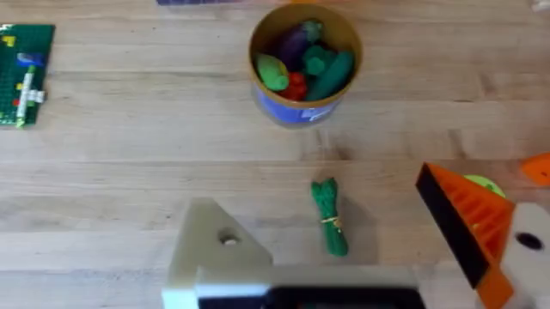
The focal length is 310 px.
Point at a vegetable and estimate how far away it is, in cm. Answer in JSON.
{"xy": [328, 217], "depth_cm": 40.3}
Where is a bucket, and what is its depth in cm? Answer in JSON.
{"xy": [302, 63], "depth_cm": 42.0}
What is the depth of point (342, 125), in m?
0.45
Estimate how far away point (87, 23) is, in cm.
48.9
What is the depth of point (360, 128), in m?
0.45
